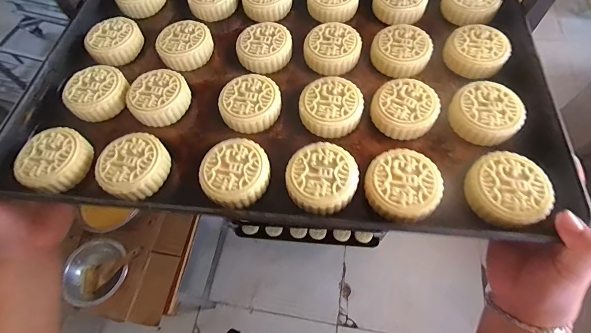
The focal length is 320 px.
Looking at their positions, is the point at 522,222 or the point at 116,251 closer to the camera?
the point at 522,222

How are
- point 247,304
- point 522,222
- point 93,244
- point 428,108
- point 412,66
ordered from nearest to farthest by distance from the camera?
point 522,222
point 428,108
point 412,66
point 93,244
point 247,304

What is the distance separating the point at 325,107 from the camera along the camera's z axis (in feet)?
1.18

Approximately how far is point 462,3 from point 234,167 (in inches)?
14.66

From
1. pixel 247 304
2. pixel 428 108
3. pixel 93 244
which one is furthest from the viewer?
pixel 247 304

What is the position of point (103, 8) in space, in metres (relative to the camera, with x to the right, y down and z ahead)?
(-0.296, -0.243, 0.499)

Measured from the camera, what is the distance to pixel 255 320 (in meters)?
1.42

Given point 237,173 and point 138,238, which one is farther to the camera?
point 138,238

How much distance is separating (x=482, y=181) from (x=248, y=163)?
22.7 cm

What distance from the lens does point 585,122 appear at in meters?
1.33

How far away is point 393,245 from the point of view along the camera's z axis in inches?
55.91

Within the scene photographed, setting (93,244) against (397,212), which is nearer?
(397,212)

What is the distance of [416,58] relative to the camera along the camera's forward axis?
0.39 m

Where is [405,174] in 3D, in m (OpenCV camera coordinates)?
(0.107, 0.008, 0.313)

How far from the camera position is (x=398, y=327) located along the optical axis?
4.479 feet

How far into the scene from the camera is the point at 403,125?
1.140 feet

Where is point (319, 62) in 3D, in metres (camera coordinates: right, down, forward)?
(0.030, -0.129, 0.403)

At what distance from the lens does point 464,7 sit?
431mm

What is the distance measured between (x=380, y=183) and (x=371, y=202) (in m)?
0.02

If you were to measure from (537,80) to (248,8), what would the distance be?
0.37 metres

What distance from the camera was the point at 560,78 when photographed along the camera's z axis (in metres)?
2.08

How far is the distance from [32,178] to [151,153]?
0.396ft

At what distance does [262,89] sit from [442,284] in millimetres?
1295
